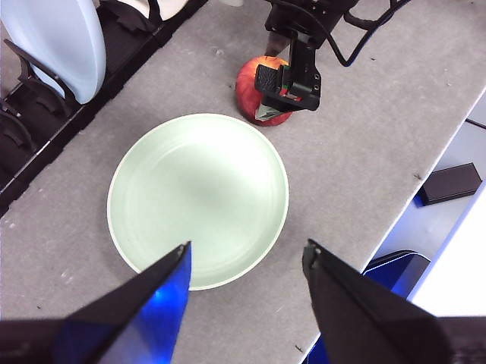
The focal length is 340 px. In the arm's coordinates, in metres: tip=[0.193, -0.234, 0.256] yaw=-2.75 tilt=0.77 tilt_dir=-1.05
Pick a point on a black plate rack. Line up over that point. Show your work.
Black plate rack: at (39, 120)
Where the gripper would land: (283, 307)
Gap right in the picture ≈ -0.300 m
Gap up in the picture ≈ 0.231 m
Picture right, in the arm's axes = (cos(yaw), sin(yaw)) = (cos(-2.75), sin(-2.75)) = (-0.924, -0.382)
Picture up, in the arm's axes = (-sin(yaw), cos(yaw)) = (0.382, -0.924)
Move = gap right * picture right + gap up * picture up = -0.300 * (-0.924, -0.382) + 0.231 * (0.382, -0.924) = (0.365, -0.099) m
Target = tip + move = (0.193, -0.234) + (0.365, -0.099) = (0.558, -0.333) m
Distance to move = sqrt(0.365^2 + (-0.099)^2) = 0.378 m
Lined up to begin with (within 0.02 m)? 0.378 >= 0.02, so no
